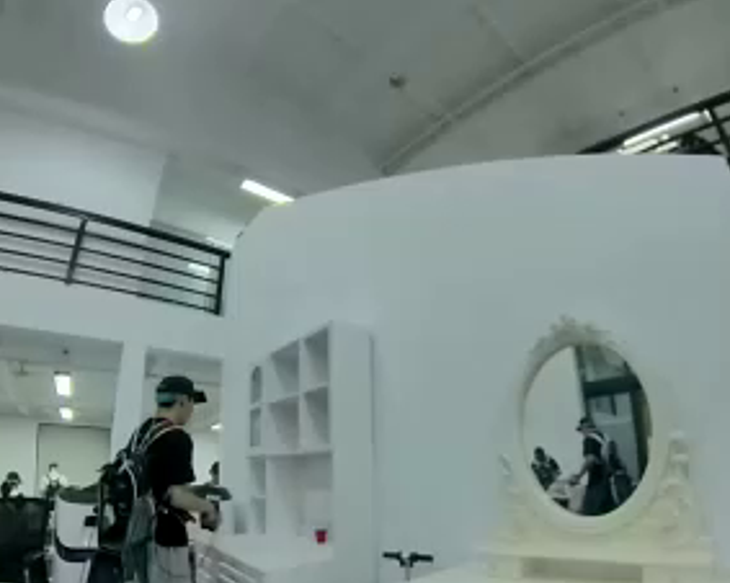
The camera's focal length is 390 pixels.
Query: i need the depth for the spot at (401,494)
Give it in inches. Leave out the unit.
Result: 62.0
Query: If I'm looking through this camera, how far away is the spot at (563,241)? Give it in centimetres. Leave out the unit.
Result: 139.2
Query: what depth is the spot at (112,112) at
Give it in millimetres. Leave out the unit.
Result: 4395
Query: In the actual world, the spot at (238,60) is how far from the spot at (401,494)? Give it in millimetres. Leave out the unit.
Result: 5037
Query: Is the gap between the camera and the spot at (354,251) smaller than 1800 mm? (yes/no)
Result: no
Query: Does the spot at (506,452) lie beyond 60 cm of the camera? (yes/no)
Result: yes
